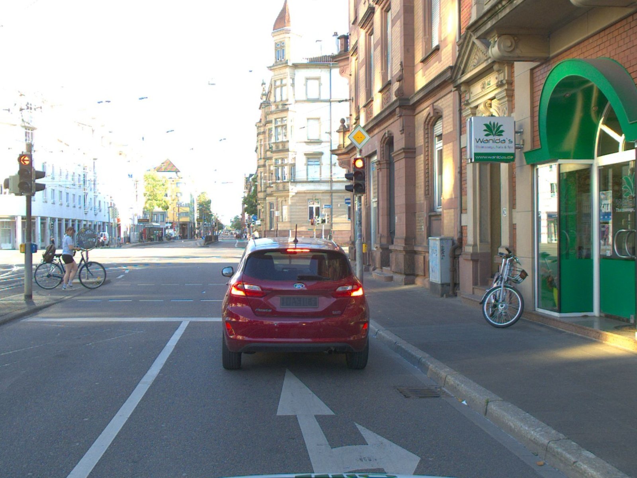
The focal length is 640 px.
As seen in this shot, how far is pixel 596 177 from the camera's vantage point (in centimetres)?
964

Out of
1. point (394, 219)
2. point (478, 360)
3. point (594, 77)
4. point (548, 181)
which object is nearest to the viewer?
point (478, 360)

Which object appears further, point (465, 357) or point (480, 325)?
point (480, 325)

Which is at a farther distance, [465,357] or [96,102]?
[96,102]

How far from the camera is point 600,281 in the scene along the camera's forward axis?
31.8 feet

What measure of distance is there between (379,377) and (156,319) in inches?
225

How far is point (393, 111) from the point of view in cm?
1818

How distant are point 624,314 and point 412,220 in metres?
8.65

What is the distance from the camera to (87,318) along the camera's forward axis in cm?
1149

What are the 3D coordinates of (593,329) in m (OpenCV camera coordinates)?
(3.71, 1.16, 8.72)

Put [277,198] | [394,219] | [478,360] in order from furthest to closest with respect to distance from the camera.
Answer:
[277,198]
[394,219]
[478,360]

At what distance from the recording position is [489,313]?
9.85 meters

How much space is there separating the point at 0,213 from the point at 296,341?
66.6 metres

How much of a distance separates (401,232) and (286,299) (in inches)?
452

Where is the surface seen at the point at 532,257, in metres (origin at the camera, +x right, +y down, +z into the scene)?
(3.45, 0.29, 10.43)

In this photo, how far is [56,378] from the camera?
22.5ft

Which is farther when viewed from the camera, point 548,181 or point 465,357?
point 548,181

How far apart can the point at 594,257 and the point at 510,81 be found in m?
3.35

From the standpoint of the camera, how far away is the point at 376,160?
22212 mm

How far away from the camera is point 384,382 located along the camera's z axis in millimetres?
6833

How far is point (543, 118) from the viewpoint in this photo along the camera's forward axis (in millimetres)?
9575

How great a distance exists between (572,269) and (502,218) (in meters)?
3.63

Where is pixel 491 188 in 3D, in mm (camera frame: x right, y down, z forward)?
(3499, -980, 13071)
